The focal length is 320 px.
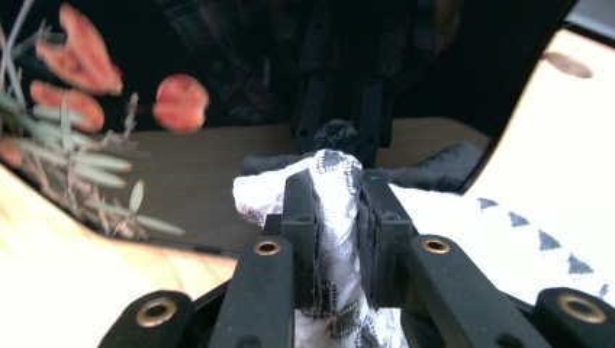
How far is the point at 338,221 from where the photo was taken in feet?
0.29

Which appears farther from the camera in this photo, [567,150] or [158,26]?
[567,150]

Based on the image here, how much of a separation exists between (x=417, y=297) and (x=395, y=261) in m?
0.01

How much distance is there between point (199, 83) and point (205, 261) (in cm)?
8.3

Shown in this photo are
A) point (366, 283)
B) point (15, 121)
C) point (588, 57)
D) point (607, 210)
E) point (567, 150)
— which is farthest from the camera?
point (588, 57)

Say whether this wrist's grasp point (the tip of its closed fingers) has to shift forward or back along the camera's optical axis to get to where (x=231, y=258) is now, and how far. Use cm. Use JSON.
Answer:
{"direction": "forward", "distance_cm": 3.2}

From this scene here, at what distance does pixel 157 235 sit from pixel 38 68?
7.9 cm

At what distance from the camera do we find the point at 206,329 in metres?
0.06

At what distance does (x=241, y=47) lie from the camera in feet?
0.29

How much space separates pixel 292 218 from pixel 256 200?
0.083 feet

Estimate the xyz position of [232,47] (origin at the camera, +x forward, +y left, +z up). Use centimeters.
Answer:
(8.8, 2.1, 3.5)

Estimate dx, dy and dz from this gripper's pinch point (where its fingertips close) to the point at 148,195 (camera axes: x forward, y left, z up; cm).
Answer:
(1.5, 7.3, -0.2)

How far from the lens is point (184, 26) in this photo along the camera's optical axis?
0.09 meters

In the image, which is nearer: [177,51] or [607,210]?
[177,51]

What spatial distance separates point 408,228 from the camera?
7.3cm

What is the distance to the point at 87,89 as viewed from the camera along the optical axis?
0.10m

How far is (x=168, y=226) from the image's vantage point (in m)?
0.14

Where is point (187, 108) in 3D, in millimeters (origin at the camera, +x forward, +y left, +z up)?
(100, 38, 21)

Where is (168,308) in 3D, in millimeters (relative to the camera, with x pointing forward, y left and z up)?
(56, 25, -24)

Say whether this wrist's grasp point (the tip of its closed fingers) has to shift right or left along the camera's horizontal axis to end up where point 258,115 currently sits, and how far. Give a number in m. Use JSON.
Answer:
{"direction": "left", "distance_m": 0.024}

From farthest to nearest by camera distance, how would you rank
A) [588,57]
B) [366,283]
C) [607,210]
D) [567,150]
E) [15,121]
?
[588,57]
[567,150]
[607,210]
[15,121]
[366,283]

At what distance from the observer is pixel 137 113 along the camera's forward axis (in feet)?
0.34

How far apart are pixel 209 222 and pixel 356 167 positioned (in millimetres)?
75

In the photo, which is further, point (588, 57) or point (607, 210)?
point (588, 57)

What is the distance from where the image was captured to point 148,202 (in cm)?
13.0

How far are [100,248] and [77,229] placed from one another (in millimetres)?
16

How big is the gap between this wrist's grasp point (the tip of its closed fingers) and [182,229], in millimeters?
72
